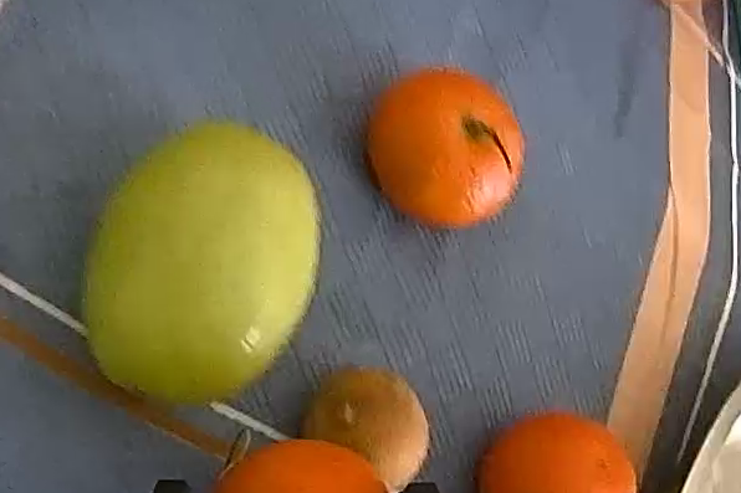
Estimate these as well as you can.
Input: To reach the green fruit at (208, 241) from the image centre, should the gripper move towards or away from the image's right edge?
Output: Away from.
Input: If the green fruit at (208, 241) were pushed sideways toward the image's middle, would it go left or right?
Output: Right.
